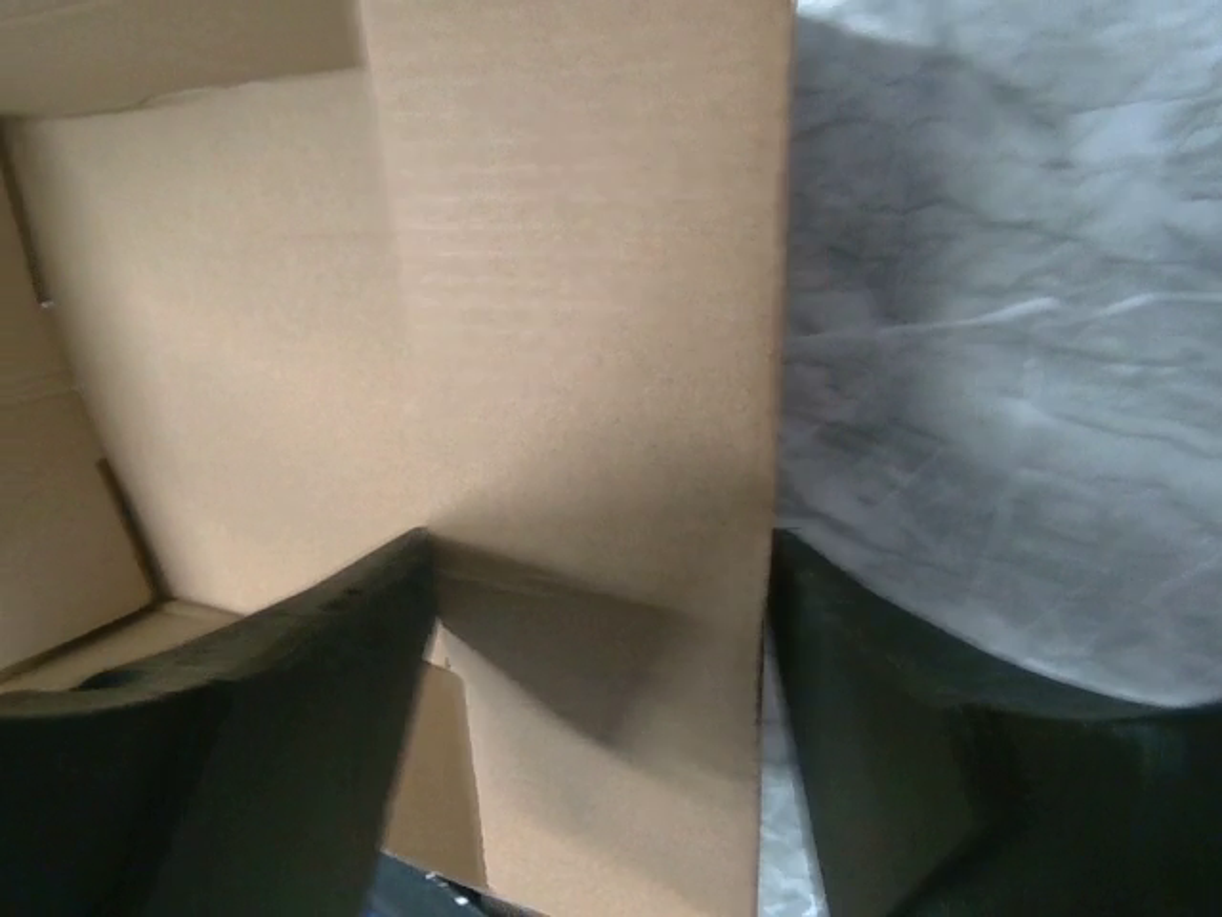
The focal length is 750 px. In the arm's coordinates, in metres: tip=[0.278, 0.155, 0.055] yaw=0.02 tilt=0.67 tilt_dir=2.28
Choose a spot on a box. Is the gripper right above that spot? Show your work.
Box: at (379, 268)
Spot straight below the gripper: (598, 547)
Gap right in the picture ≈ -0.087 m
Gap up in the picture ≈ 0.045 m
Picture right, in the arm's axes = (cos(yaw), sin(yaw)) = (cos(0.02), sin(0.02)) = (1.000, 0.020)
Picture up, in the arm's axes = (-sin(yaw), cos(yaw)) = (-0.020, 1.000)
Move = gap right × picture right + gap up × picture up = -0.087 × (1.000, 0.020) + 0.045 × (-0.020, 1.000) = (-0.088, 0.043) m
Target = tip + move = (0.278, 0.155) + (-0.088, 0.043) = (0.190, 0.198) m
Length of the move = √((-0.088)² + 0.043²) = 0.098 m
Lined up (within 0.02 m)? 0.098 ≥ 0.02, so no
